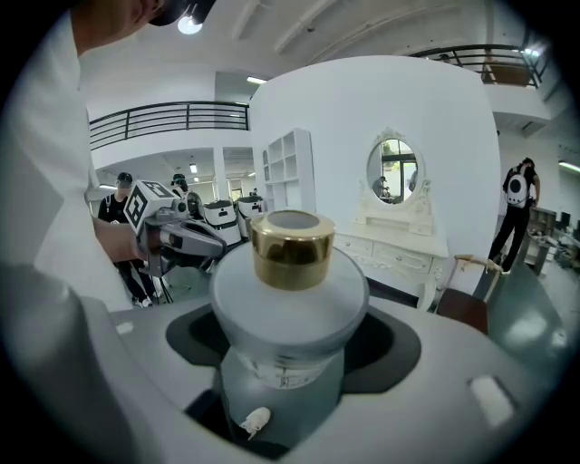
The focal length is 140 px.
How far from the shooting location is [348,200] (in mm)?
1378

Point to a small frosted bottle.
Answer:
(290, 299)

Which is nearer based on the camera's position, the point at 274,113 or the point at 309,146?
the point at 309,146

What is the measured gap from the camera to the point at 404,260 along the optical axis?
2.136 feet

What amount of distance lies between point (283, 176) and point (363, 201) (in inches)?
46.08

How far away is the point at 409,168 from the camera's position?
0.790 meters

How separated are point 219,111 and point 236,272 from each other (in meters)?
4.014

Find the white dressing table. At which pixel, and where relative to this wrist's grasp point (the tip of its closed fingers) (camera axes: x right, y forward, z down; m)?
[398, 245], offset (0.636, 0.571, 0.031)

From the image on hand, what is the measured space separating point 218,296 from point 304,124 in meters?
2.058

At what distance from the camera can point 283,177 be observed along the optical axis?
6.177 feet

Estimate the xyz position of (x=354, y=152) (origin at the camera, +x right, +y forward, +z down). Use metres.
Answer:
(0.618, 1.145, -0.754)

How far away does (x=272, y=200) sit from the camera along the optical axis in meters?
2.233

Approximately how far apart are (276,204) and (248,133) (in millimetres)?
2134

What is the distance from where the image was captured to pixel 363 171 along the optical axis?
3.708 feet

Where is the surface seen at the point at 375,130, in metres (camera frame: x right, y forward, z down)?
(0.720, 0.893, -0.854)

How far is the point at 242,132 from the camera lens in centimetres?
272.7

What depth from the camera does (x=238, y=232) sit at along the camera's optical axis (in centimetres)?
253.0

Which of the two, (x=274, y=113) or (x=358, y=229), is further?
(x=274, y=113)

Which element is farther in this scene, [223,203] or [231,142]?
[231,142]
